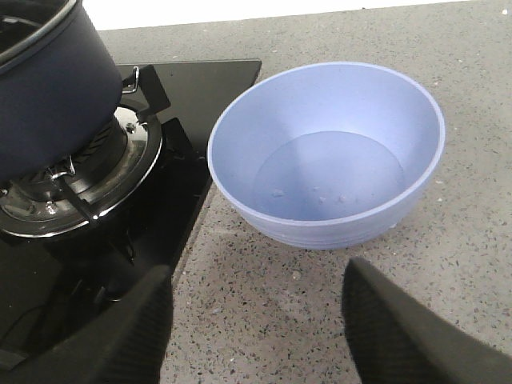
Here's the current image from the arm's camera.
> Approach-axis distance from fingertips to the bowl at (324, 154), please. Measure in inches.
about 8.2 inches
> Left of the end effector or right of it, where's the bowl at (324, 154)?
right
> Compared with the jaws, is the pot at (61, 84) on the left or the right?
left
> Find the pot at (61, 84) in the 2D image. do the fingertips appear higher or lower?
lower
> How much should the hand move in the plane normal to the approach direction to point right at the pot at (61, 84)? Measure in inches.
5.3 inches to the left, then 1.5 inches up
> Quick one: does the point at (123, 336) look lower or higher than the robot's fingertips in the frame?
lower
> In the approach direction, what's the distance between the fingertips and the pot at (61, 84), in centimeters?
about 18.4 centimeters
